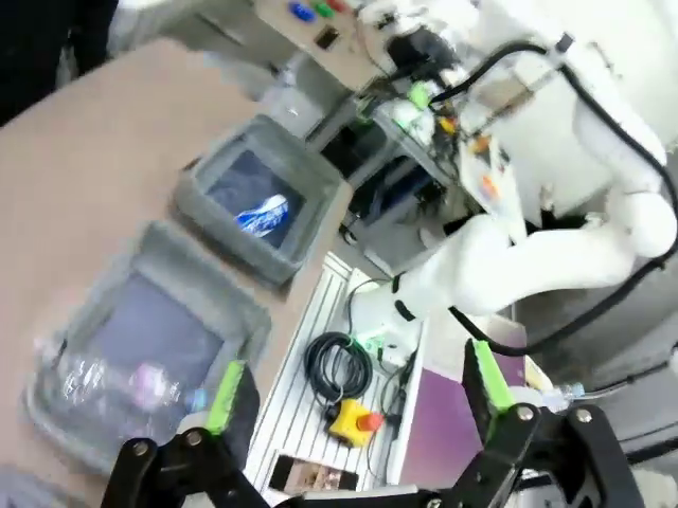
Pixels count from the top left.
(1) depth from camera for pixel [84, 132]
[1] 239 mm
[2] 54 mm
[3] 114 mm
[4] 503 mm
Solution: 4
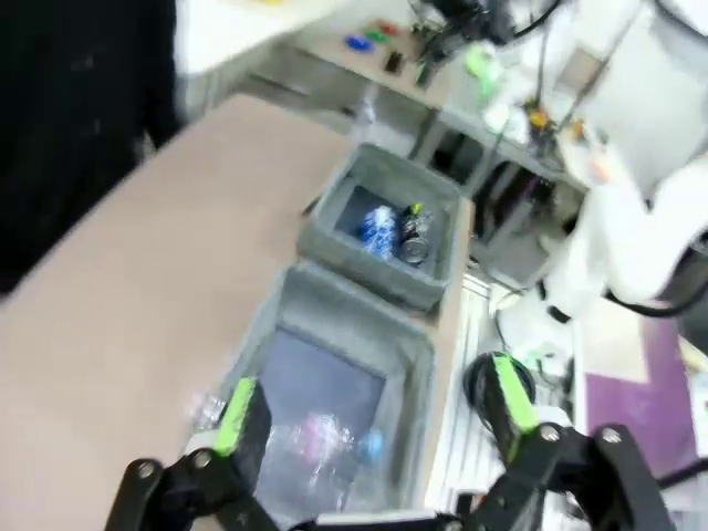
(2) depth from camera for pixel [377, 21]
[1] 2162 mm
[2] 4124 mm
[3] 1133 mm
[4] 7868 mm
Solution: 1
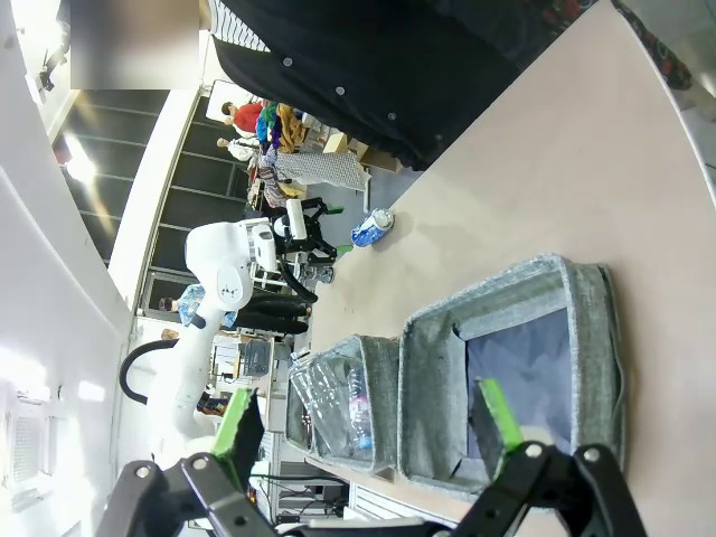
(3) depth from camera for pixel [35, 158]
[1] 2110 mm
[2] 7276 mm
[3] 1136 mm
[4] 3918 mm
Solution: 1
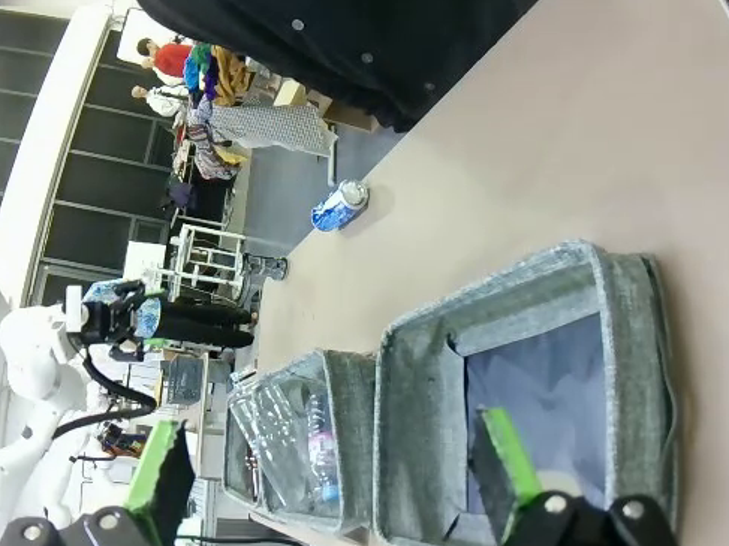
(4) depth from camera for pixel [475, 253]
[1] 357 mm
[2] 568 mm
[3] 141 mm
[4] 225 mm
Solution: 2
